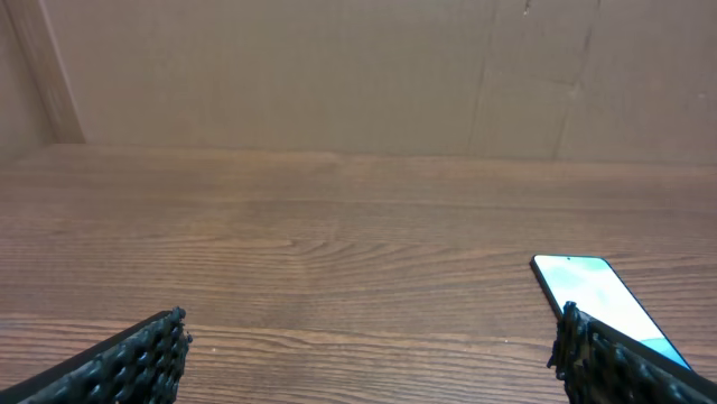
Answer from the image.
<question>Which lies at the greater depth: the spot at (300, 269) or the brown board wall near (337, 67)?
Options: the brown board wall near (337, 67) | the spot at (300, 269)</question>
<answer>the brown board wall near (337, 67)</answer>
